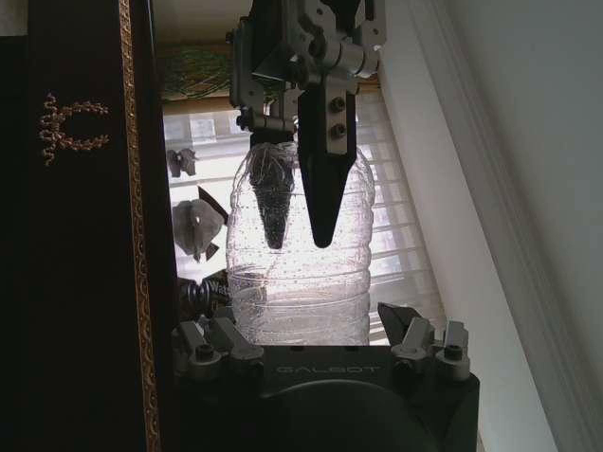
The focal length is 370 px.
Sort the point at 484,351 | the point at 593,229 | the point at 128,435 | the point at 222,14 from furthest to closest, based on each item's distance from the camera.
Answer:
the point at 222,14 > the point at 484,351 > the point at 593,229 > the point at 128,435

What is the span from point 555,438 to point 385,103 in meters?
2.555

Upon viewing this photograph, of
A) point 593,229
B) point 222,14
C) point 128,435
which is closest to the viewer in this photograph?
point 128,435

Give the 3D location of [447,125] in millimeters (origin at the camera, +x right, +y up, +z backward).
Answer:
(875, 606, -2231)

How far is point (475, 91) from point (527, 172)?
0.629 meters

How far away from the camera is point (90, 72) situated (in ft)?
1.466

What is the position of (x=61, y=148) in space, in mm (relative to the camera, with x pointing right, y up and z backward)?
(-276, 89, -419)

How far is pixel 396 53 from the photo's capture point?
2.761 m

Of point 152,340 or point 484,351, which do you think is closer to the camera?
point 152,340

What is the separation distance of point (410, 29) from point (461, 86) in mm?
568

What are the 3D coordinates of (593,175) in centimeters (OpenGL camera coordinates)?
(128.7, 22.2, -163.6)

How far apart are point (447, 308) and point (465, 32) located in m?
1.830

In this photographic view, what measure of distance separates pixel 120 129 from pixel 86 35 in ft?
0.471

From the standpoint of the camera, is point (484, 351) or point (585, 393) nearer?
point (585, 393)

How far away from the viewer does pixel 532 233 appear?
2.014 metres

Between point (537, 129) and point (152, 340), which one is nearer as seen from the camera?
point (152, 340)

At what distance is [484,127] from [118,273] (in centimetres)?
232.6

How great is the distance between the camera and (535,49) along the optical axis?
183.0 cm

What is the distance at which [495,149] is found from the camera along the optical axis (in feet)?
7.106

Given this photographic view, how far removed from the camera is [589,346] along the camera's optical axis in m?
1.787

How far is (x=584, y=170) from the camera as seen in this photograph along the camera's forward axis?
1.672 meters

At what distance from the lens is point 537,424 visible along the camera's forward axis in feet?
6.044

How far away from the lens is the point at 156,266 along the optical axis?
1.241ft
